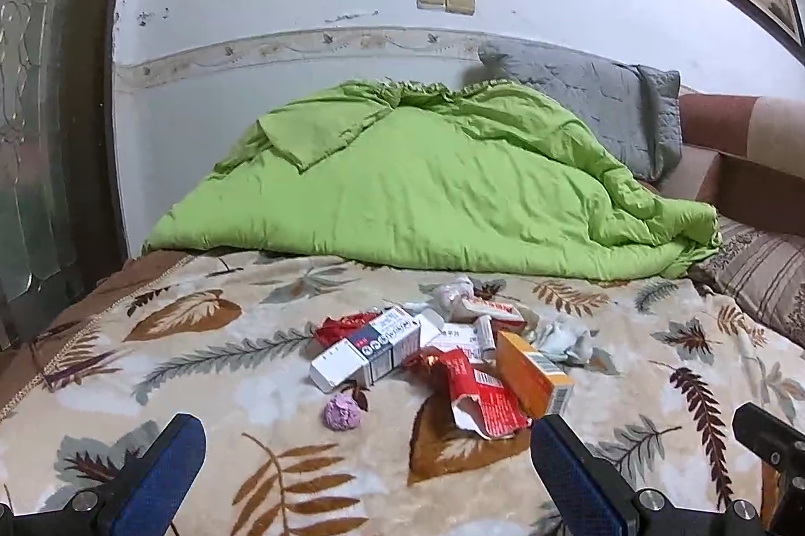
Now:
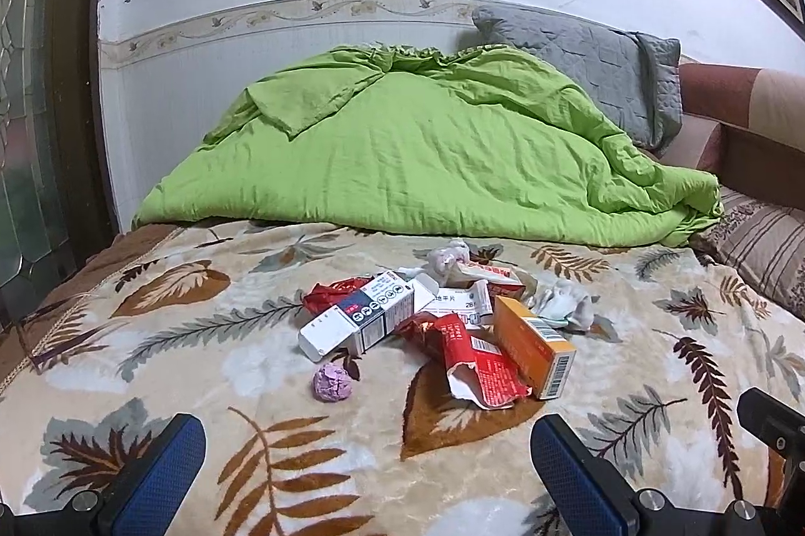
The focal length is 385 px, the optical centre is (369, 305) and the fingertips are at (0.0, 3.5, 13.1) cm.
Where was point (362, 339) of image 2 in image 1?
[370, 371]
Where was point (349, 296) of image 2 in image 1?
[358, 330]
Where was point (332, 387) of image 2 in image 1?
[343, 417]
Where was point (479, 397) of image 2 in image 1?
[481, 427]
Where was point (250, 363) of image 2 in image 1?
[263, 391]
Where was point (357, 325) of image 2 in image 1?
[366, 358]
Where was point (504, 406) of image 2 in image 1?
[505, 436]
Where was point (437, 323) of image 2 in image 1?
[442, 357]
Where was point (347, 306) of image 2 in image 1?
[356, 340]
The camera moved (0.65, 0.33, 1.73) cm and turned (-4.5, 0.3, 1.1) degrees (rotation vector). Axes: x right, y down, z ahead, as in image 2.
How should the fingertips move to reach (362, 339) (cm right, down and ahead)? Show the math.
In image 1: (370, 371)
Lens distortion: small
Corrected for the turn = (370, 371) rotated by (4.5, -0.3, -1.1) degrees = (369, 340)
Parallax in x = 369 - 362 = 7 px, too small to triangulate
Depth ~ 34.2 cm
Right of the camera = (x - centre x) * depth / focal length = (362 - 369) * 34.2 / 385 = -0.6 cm
Down from the camera = (y - centre y) * depth / focal length = (339 - 305) * 34.2 / 385 = 3.0 cm
Offset = (right, down, depth) - fingertips = (-0.6, 3.0, 34.2) - (0.0, 3.5, 13.1) = (-0.6, -0.5, 21.1) cm
Between the fingers? no
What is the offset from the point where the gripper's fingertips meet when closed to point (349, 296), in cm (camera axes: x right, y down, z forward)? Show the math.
In image 1: (358, 330)
Lens distortion: small
Corrected for the turn = (358, 330) rotated by (4.5, -0.3, -1.1) degrees = (356, 300)
Parallax in x = 356 - 349 = 7 px, too small to triangulate
Depth ~ 35.2 cm
Right of the camera = (x - centre x) * depth / focal length = (349 - 369) * 35.2 / 385 = -1.8 cm
Down from the camera = (y - centre y) * depth / focal length = (296 - 305) * 35.2 / 385 = -0.8 cm
Offset = (right, down, depth) - fingertips = (-1.8, -0.8, 35.2) - (0.0, 3.5, 13.1) = (-1.8, -4.3, 22.1) cm
Between the fingers? no
